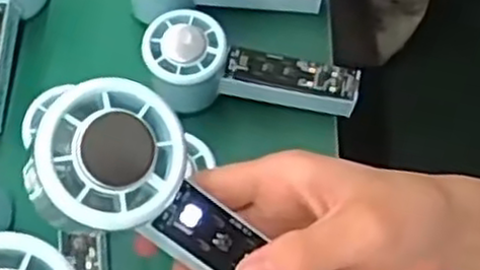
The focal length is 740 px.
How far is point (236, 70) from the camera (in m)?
0.497
